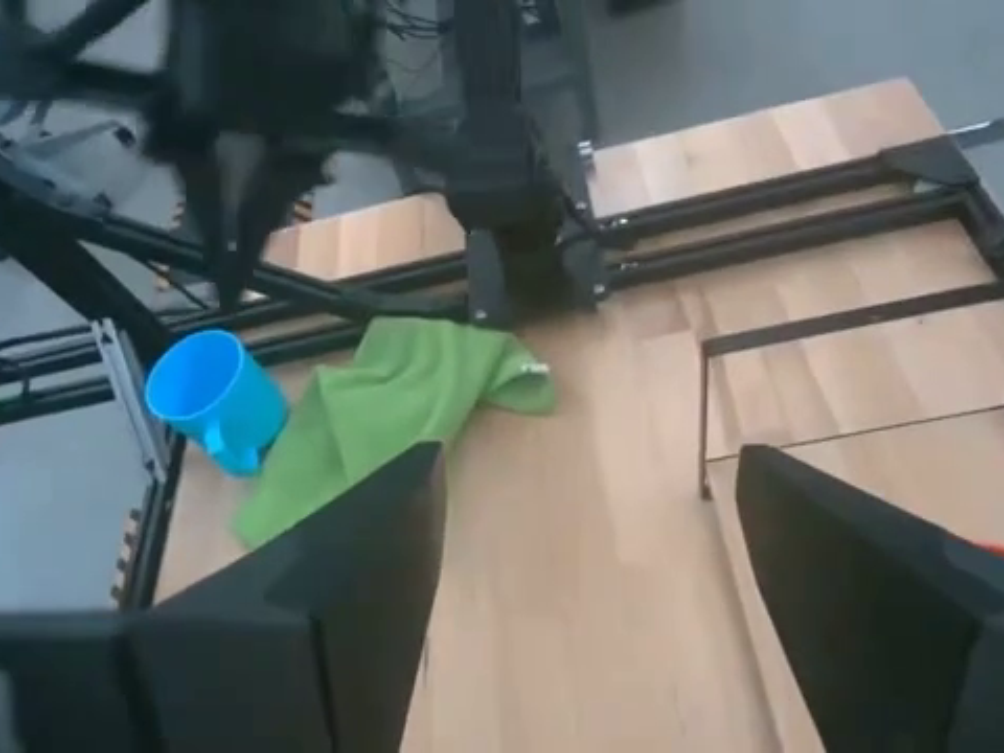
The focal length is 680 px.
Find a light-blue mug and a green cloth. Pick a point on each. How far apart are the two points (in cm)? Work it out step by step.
Light-blue mug: pixel (239, 419), depth: about 54.7 cm
Green cloth: pixel (429, 367), depth: about 58.1 cm
Offset in the image plane: about 15.7 cm
Depth offset = 58.1 - 54.7 = 3.4 cm
Distance = sqrt(offset in the image plane^2 + depth offset^2) = sqrt(15.7^2 + 3.4^2) = 16.1 cm
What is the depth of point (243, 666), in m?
0.046
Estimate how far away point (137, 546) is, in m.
0.579
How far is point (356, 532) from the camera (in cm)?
7.4
